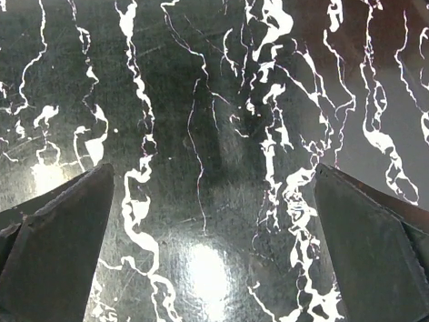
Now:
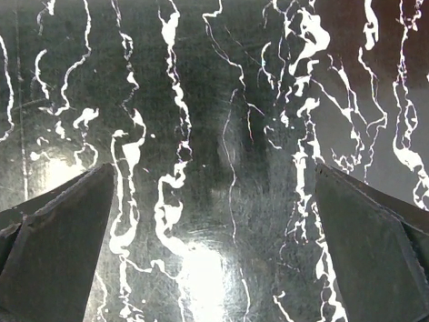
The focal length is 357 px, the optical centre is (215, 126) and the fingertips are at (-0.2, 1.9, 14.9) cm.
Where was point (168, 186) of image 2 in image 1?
[134, 181]
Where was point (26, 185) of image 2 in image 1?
out of view
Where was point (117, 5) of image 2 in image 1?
out of view
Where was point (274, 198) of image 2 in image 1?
[244, 188]
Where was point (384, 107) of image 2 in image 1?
[352, 90]
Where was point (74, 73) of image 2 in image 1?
[32, 70]
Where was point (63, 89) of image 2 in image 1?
[20, 87]
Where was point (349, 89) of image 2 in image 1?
[315, 73]
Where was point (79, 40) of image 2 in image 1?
[35, 36]
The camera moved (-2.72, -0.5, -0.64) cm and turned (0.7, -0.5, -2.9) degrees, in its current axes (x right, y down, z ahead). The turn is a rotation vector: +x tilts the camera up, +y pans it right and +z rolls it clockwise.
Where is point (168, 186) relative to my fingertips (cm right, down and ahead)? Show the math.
Same point in image 1: (134, 181)
Lens distortion: small
Without the rotation = (134, 181) rotated by (-0.7, 0.5, 2.9) degrees = (134, 181)
Shift in x = 134 − 168 = -34 px
Pixels from centre = 134 − 215 = -81 px
Depth = (focal length × move right − pixels from centre × move ahead) / shift = (357 × (-2.72) − (-81) × (-0.64)) / (-34) = (-971.04 − 51.84) / (-34) = -1022.88 / (-34) = 30.1 cm
Right of the camera = (x − centre x) × depth / focal length = (168 − 215) × 30.1 / 357 = -4.0 cm
Down from the camera = (y − centre y) × depth / focal length = (186 − 126) × 30.1 / 357 = 5.1 cm
From the fingertips = (right, down, depth) − fingertips = (-4.0, 5.1, 30.1) − (-0.2, 1.9, 14.9) = (-3.8, 3.2, 15.2) cm
Would closing now pinch that exact spot? no
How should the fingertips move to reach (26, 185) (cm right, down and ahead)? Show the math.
Same point in image 1: out of view, so can't triangulate
Depth by eye ≈ 29.3 cm
Right of the camera = (x − centre x) × depth / focal length = (26 − 215) × 29.3 / 357 = -15.5 cm
Down from the camera = (y − centre y) × depth / focal length = (185 − 126) × 29.3 / 357 = 4.8 cm
From the fingertips = (right, down, depth) − fingertips = (-15.5, 4.8, 29.3) − (-0.2, 1.9, 14.9) = (-15.3, 2.9, 14.4) cm
Would closing now pinch that exact spot? no
